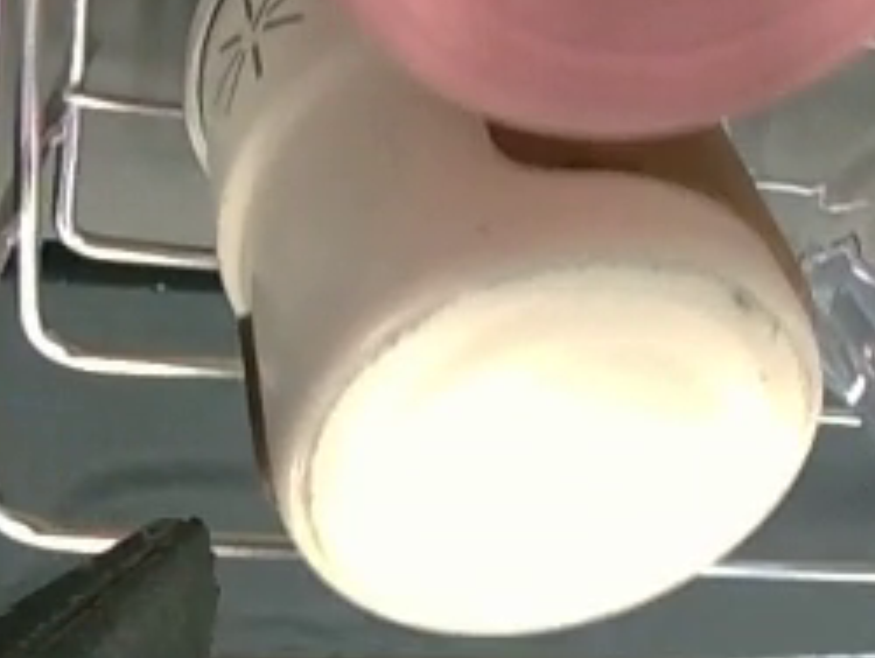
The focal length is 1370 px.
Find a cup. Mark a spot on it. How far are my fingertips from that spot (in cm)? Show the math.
Where the fingertips would meet: at (558, 549), depth ~ 14.9 cm
Cup: at (537, 351), depth ~ 14.1 cm
Forward = object depth - fingertip depth = 14.1 - 14.9 = -0.8 cm
Right of the fingertips ~ -0.2 cm
Down from the fingertips ~ -2.1 cm
Straight-line distance = sqrt(forward**2 + right**2 + down**2) = sqrt((-0.8)**2 + (-0.2)**2 + (-2.1)**2) = 2.3 cm
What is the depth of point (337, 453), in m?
0.142
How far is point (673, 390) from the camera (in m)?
0.150
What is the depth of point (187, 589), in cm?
13.9
